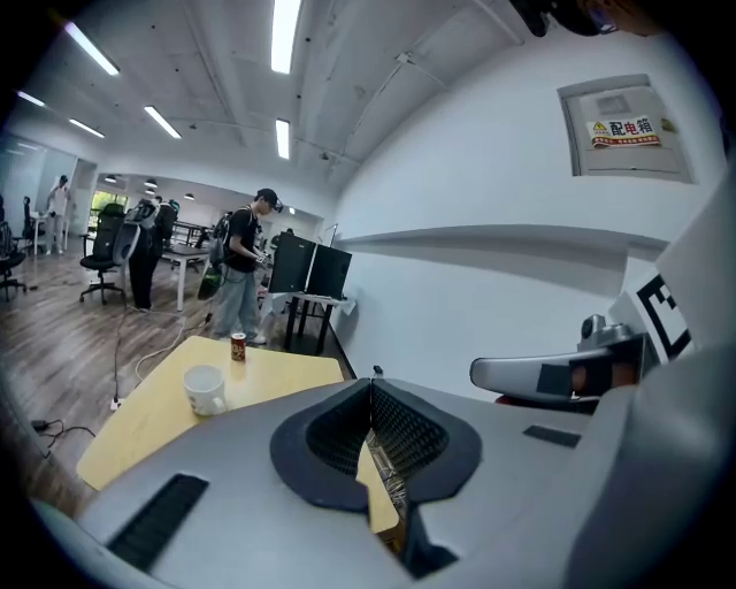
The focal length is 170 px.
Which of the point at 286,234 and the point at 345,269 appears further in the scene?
the point at 345,269

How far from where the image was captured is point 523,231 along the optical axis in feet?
1.740

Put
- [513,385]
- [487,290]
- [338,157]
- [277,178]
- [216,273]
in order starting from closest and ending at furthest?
1. [513,385]
2. [487,290]
3. [216,273]
4. [338,157]
5. [277,178]

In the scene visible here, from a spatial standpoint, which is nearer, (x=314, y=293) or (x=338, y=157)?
(x=314, y=293)

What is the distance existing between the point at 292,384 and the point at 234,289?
1.394m

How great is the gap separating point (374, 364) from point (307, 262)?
3.526 feet

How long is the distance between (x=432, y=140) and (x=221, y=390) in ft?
6.070

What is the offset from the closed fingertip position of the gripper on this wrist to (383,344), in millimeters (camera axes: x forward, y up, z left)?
(1282, -366, -113)

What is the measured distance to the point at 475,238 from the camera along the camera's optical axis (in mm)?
829

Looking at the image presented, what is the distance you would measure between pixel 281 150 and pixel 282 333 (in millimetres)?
3190

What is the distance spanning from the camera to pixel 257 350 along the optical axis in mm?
592

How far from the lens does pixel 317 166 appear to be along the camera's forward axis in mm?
3521

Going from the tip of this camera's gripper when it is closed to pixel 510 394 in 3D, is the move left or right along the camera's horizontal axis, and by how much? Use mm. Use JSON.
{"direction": "right", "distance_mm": 91}

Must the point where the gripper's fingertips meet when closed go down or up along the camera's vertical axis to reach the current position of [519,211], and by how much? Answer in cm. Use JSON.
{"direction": "up", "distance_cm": 37.1}

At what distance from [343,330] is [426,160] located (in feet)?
6.774

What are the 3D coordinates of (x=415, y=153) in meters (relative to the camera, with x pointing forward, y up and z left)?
(1.271, 1.247, -0.417)

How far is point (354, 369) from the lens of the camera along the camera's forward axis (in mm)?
1718

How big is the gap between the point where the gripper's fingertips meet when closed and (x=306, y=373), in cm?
56.6

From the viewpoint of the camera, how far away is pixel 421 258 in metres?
1.208

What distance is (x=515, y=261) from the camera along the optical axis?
0.624 metres

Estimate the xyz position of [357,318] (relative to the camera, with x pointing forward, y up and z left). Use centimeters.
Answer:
(194.9, -27.8, 13.2)

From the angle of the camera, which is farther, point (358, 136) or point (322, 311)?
point (322, 311)

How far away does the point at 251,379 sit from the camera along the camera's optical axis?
0.445 meters

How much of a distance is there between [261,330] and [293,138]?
3408mm

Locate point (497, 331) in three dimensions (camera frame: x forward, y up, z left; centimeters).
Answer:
(64.8, -16.7, -56.0)

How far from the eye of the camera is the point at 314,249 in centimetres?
152.9

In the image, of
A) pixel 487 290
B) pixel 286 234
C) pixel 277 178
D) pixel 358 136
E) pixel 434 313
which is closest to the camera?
pixel 487 290
